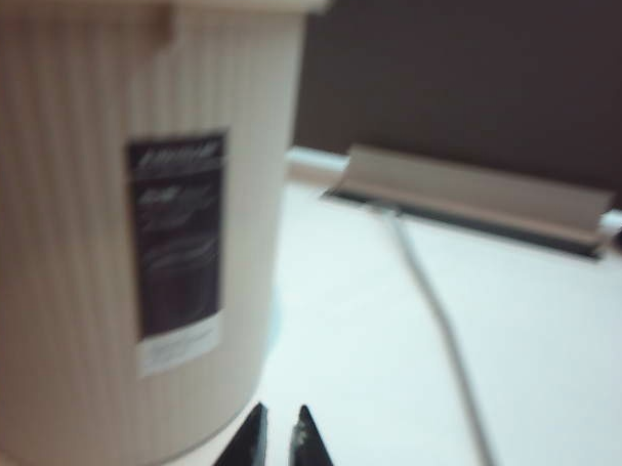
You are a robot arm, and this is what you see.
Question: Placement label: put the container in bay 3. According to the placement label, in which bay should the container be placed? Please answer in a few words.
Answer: Bay 3.

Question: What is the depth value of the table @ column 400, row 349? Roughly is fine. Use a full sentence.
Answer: From where the picture was taken, the table @ column 400, row 349 is about 0.38 m away.

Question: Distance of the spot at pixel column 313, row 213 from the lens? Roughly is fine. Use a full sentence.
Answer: The camera sees the spot at pixel column 313, row 213 at a depth of 0.62 m.

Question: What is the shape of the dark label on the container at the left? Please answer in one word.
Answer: Rectangular

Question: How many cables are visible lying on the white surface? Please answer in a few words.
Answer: One cable.

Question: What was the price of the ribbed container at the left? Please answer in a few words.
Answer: Cannot be determined from the photo.

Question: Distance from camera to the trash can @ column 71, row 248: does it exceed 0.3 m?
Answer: no

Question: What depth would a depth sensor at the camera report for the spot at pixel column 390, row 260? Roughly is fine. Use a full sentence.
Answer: Seen from the camera, the spot at pixel column 390, row 260 lies at a depth of 0.51 m.

